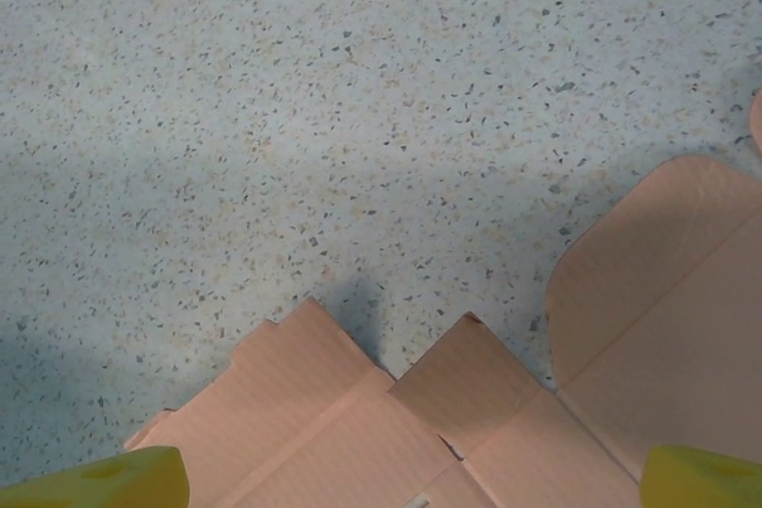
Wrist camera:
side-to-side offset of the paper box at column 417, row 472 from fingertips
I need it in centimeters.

right by 0.3 centimeters

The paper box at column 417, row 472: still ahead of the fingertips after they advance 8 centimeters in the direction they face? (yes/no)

no

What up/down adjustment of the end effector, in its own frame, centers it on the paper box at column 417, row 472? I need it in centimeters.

down by 6.4 centimeters

